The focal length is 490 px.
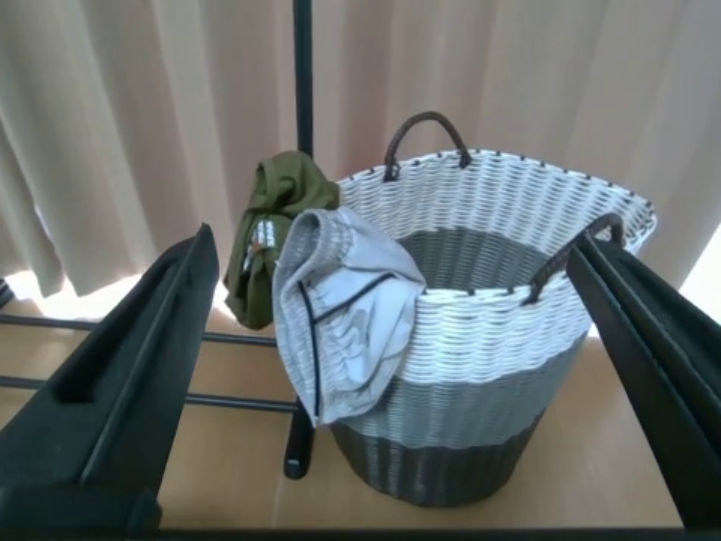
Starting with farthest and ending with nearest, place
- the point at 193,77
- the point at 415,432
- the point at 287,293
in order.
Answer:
the point at 193,77 > the point at 415,432 > the point at 287,293

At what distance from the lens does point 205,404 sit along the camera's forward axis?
84.9 centimetres

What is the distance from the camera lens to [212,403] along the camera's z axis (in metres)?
0.849

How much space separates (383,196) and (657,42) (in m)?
0.527

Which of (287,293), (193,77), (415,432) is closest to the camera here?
(287,293)

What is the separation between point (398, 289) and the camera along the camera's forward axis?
0.468 metres

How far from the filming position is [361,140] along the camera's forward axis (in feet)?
2.922

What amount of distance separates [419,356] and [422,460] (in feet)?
0.719

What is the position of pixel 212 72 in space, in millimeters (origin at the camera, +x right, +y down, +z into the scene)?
(-248, -330, 810)

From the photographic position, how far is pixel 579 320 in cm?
55.5

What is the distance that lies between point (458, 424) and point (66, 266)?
857 mm

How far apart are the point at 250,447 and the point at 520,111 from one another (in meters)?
0.751

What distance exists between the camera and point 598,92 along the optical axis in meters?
0.865

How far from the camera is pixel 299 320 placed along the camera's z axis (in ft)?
1.549

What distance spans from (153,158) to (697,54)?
0.942 m

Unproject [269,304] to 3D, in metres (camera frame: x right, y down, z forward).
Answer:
(-0.110, 0.041, 0.591)

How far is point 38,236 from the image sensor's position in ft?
3.230

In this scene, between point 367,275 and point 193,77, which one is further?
point 193,77

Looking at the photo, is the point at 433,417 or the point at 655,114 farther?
the point at 655,114

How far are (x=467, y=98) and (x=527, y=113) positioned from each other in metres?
0.121

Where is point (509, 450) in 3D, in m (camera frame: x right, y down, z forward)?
(0.210, 0.253, 0.682)

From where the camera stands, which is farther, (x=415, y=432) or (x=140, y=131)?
(x=140, y=131)

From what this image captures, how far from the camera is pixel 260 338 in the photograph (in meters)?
0.967
